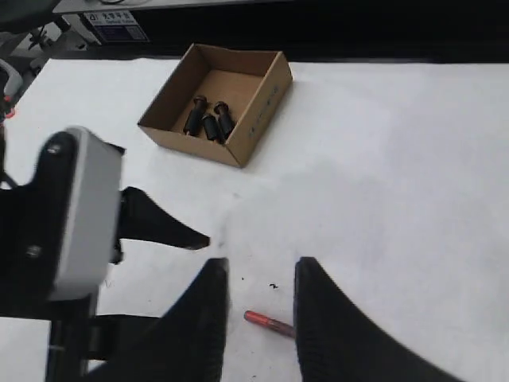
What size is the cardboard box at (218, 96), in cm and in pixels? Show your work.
Physical size ≈ 15.9 cm
Edges: (186, 153), (245, 51)
Apparent size = √((245 − 186)² + (153 − 51)²) = 118 px
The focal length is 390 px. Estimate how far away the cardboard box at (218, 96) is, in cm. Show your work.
Distance from the camera = focal length × physical size / apparent size = 390 × 15.9 / 118 = 52.6 cm
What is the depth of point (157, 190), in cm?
50.9
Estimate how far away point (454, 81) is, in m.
0.44
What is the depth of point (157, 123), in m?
0.54
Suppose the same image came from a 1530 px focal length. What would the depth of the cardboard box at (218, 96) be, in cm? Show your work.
Distance from the camera = focal length × physical size / apparent size = 1530 × 15.9 / 118 = 206.2 cm
